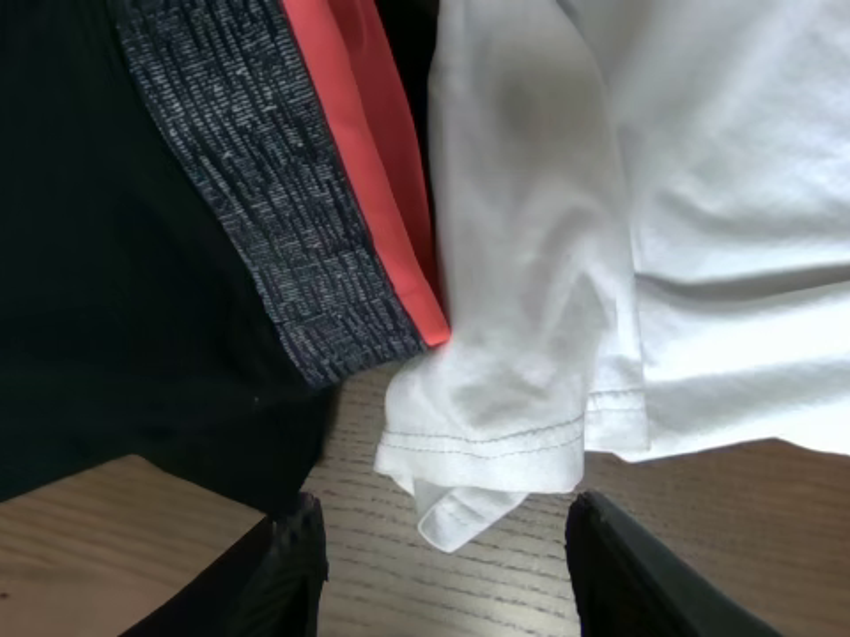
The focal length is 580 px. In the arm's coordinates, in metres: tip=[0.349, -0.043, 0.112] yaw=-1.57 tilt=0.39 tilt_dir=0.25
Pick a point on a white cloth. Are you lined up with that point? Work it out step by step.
White cloth: at (806, 124)
Spot straight below the gripper: (469, 415)
Gap right in the image ≈ 0.108 m
Gap up in the image ≈ 0.092 m
Image right, in the arm's axes = (cos(yaw), sin(yaw)) = (cos(-1.57), sin(-1.57)) = (0.001, -1.000)
Image up, in the arm's axes = (-sin(yaw), cos(yaw)) = (1.000, 0.001)
Move = gap right × image right + gap up × image up = 0.108 × (0.001, -1.000) + 0.092 × (1.000, 0.001) = (0.092, -0.108) m
Goal = tip + move = (0.349, -0.043) + (0.092, -0.108) = (0.441, -0.151) m
Length of the move = √(0.092² + (-0.108)²) = 0.142 m
Lined up (within 0.02 m)? 0.142 ≥ 0.02, so no
